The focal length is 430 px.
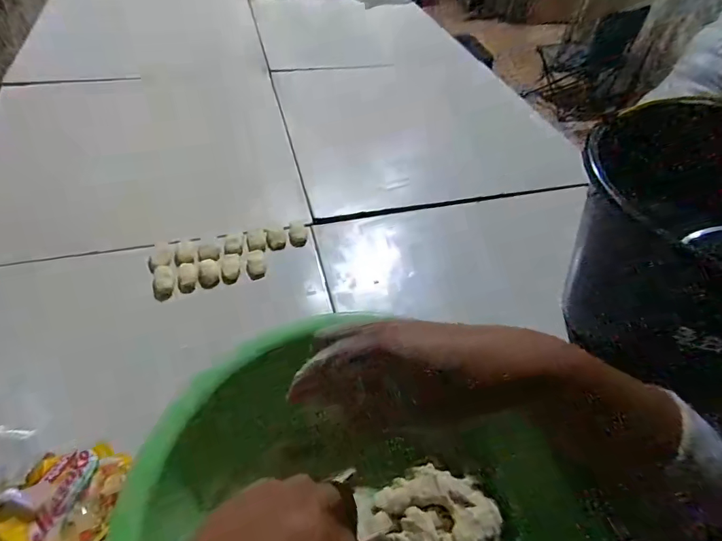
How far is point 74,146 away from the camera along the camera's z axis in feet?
2.724

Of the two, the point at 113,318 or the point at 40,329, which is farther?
the point at 113,318

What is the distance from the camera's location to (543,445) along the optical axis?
1.116 feet

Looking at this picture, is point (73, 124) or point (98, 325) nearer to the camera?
point (98, 325)

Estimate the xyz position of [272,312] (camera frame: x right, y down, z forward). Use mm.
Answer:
(-108, 52, 530)

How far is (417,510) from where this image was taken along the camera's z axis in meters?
0.333

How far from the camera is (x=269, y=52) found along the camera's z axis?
0.933m

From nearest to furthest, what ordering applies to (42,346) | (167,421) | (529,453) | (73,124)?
(167,421)
(529,453)
(42,346)
(73,124)

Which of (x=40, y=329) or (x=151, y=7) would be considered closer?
(x=40, y=329)

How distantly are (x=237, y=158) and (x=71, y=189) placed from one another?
32.4 centimetres

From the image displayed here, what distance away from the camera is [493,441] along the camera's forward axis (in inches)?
14.15

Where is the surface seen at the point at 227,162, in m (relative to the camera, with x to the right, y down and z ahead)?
(-0.296, -0.239, 0.960)

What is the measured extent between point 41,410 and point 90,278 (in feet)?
0.458

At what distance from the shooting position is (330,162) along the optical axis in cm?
94.0

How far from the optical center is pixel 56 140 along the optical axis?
80.7 cm

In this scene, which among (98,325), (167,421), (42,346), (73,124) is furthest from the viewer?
(73,124)

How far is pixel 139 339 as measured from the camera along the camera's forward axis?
1.540ft

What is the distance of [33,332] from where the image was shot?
1.329 ft

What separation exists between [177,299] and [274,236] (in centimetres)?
14.2

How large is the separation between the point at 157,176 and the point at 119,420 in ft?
2.113

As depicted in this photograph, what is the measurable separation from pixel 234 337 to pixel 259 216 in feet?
1.658

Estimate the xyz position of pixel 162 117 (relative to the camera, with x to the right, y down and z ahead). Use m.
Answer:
(-0.425, -0.326, 0.925)

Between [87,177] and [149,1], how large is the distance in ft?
1.228
